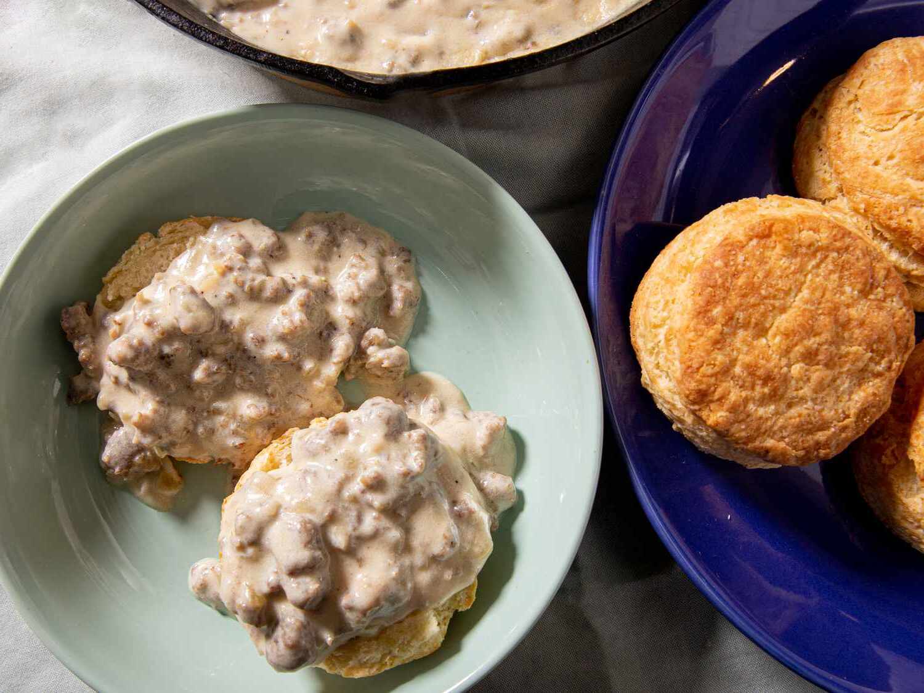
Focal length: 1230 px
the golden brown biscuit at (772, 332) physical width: 7.2 cm.
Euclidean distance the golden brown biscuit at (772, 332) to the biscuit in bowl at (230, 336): 13.8 cm.
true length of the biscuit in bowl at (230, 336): 9.4 cm.
